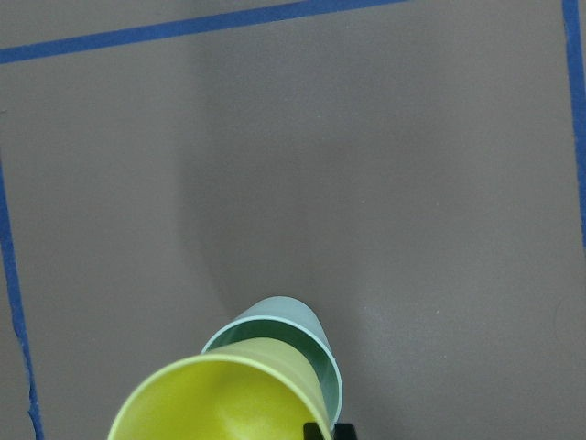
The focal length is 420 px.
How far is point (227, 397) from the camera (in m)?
0.21
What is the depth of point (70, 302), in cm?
30.5
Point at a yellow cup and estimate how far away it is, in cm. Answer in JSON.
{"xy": [251, 389], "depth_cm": 21.5}
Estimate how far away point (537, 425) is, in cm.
29.0
